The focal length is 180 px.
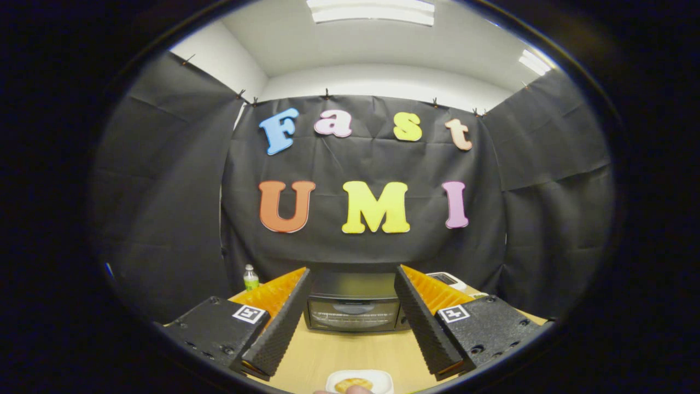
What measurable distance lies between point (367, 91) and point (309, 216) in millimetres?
1225

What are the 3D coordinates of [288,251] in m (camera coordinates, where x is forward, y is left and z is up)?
(0.769, 0.320, -0.291)

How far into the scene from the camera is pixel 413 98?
1177 mm

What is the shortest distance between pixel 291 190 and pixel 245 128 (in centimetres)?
60.1

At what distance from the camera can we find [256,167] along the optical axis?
85.3 centimetres

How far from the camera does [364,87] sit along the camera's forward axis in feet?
4.214

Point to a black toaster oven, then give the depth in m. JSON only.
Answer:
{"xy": [353, 306], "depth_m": 0.372}

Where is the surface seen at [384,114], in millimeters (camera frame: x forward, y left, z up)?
(996, -191, 628)

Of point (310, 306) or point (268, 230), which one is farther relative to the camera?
point (268, 230)

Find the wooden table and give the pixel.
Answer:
[350,350]

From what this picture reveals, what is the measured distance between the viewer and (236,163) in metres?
0.803

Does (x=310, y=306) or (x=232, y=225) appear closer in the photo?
(x=310, y=306)

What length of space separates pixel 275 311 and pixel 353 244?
2.474 feet

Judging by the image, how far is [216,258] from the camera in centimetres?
65.7

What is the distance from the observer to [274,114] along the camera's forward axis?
3.056 feet

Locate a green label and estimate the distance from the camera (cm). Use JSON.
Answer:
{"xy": [250, 277], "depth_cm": 48.4}

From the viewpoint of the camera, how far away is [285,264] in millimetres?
754

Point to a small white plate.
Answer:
[383,377]

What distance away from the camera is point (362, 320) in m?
0.377

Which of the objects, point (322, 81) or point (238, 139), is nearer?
point (238, 139)

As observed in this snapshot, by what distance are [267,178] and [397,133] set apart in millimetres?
796
